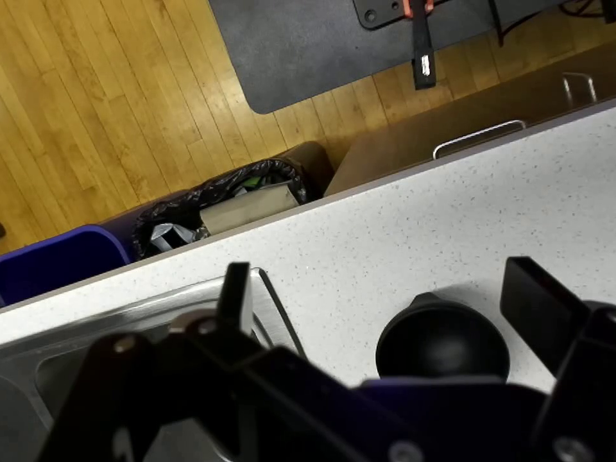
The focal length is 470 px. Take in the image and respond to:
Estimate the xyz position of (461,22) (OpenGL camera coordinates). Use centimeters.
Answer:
(15.1, 20.7, -47.4)

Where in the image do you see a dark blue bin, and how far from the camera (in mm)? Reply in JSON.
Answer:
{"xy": [60, 264], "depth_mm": 1108}

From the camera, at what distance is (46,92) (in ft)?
4.59

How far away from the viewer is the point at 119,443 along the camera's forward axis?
0.08 metres

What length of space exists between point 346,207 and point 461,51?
873 mm

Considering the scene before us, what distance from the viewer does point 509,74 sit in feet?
3.84

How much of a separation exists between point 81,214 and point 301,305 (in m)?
1.24

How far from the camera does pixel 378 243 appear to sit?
484 mm

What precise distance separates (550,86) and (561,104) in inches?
7.09

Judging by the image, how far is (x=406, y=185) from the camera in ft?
1.52

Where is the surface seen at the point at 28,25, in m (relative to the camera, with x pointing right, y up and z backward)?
(-0.816, 0.601, -1.343)

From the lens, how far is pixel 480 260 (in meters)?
0.47

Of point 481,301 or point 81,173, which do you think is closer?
point 481,301

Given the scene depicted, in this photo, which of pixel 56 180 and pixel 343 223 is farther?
pixel 56 180

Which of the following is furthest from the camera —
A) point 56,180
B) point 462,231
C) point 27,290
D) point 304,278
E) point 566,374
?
point 56,180

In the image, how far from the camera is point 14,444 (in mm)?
821

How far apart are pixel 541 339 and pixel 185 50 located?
131.9 cm

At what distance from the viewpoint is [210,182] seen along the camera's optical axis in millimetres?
956
